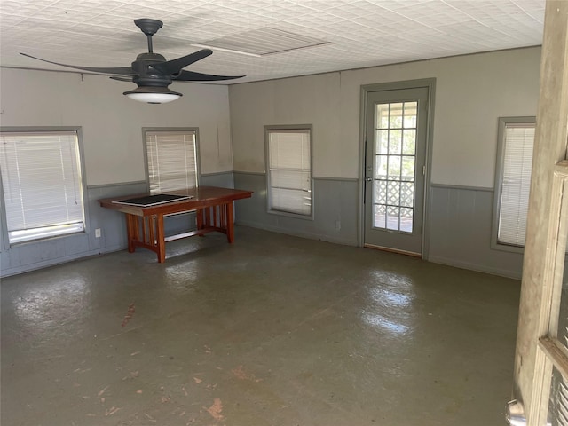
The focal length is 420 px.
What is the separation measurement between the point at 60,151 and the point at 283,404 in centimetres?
431

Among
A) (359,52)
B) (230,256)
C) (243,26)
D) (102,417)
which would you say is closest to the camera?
(102,417)

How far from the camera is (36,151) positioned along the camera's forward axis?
5.03 metres

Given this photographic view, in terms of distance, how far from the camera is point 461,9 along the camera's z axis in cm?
286

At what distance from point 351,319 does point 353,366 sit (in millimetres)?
728

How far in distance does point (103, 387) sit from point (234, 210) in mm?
4878

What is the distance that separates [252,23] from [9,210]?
3.72 metres

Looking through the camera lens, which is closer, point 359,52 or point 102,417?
point 102,417

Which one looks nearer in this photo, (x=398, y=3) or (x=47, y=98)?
(x=398, y=3)

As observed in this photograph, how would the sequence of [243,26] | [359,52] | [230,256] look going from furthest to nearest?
[230,256] > [359,52] > [243,26]

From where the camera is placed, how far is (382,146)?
18.0 ft

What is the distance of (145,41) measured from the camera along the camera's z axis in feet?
12.0

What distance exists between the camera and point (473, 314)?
371cm

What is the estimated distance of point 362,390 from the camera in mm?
2682

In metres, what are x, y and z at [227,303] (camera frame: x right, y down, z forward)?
(-0.54, 0.87, 4.02)

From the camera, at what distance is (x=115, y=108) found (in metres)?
5.68

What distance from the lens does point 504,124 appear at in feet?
14.5

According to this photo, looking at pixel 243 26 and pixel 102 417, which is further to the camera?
pixel 243 26

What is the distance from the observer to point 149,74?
2.96m

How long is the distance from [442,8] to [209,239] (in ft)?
15.0

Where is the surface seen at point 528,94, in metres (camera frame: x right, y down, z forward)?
(2.45, -1.19, 4.23)

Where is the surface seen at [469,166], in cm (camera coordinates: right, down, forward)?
(208, -52, 473)

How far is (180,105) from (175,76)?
338cm
